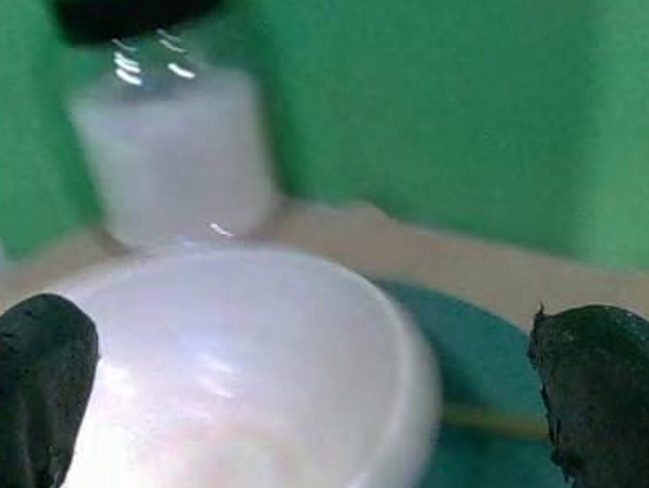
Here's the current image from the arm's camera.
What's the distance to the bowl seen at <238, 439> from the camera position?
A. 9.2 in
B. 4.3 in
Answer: A. 9.2 in
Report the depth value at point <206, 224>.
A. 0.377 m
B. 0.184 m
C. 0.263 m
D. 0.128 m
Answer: A. 0.377 m
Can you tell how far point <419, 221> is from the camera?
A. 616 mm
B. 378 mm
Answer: B. 378 mm
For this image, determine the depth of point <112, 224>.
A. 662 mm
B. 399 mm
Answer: B. 399 mm
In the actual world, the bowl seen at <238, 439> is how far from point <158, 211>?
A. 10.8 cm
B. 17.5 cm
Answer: B. 17.5 cm
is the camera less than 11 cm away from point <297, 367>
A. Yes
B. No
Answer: B. No
